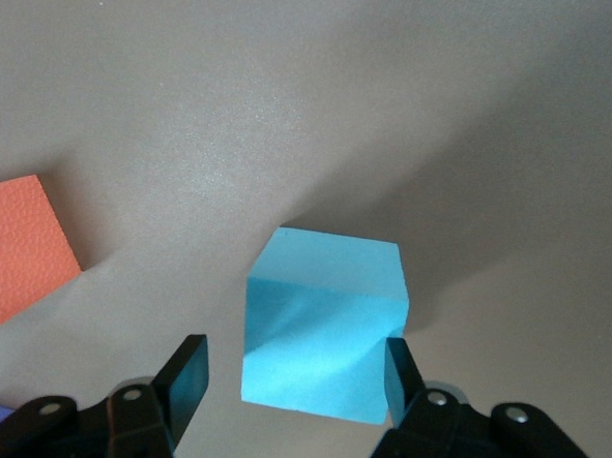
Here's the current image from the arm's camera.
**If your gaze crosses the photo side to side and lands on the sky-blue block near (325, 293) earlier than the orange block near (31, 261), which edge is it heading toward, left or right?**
Left

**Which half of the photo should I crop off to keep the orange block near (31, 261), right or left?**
Right

